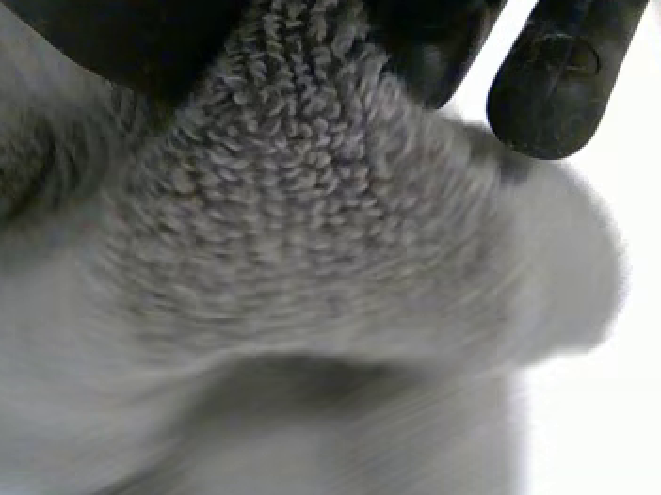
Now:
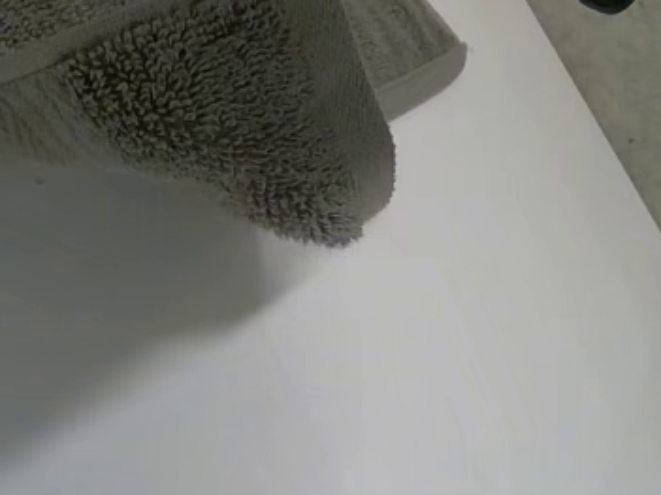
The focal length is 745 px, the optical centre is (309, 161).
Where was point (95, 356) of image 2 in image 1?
out of view
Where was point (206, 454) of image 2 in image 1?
out of view
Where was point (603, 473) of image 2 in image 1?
out of view
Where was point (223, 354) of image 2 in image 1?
out of view
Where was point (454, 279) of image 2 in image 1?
out of view
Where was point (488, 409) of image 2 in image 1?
out of view
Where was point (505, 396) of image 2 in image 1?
out of view
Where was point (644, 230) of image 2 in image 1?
out of view
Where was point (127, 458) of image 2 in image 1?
out of view
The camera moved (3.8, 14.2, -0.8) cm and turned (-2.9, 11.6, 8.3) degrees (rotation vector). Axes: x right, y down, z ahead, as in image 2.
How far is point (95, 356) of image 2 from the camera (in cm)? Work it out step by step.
Same point in image 1: out of view, so can't triangulate
Estimated depth ≈ 19.3 cm
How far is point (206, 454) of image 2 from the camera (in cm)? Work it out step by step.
Same point in image 1: out of view, so can't triangulate
Estimated depth ≈ 20.4 cm
